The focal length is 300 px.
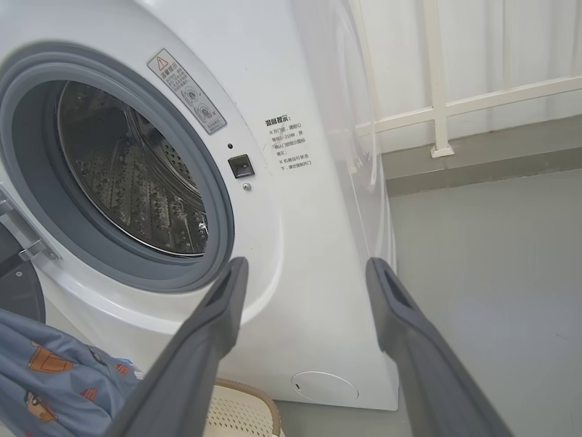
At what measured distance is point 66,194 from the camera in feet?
1.475

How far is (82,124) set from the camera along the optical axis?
48.2 centimetres

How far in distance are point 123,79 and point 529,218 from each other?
80.7 centimetres

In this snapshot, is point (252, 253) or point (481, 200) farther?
point (481, 200)

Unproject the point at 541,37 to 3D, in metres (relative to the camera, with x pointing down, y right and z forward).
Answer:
(-0.448, 0.620, 0.693)

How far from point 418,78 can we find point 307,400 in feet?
2.676

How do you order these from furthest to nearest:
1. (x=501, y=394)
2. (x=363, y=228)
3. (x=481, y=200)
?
(x=481, y=200), (x=501, y=394), (x=363, y=228)

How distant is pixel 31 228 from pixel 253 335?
1.205 ft

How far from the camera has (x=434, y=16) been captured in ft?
2.264

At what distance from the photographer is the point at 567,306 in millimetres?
472

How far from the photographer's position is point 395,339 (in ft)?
0.258

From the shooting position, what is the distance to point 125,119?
582 millimetres

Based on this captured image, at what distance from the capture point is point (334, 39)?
0.833 feet

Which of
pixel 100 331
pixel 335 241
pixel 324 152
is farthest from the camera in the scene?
pixel 100 331

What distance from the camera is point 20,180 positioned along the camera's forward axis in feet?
1.280

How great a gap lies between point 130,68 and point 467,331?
1.981 feet

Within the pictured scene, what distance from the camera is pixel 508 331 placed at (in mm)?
476

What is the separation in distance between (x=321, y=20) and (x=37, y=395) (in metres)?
0.391

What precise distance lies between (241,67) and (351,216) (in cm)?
14.8

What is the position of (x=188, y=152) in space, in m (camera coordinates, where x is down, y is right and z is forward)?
(-0.063, -0.098, 0.285)

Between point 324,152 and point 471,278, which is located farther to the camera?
point 471,278

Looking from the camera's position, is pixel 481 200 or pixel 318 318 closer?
pixel 318 318

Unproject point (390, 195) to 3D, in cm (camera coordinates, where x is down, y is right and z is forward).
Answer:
(-7.1, 30.4, 89.9)
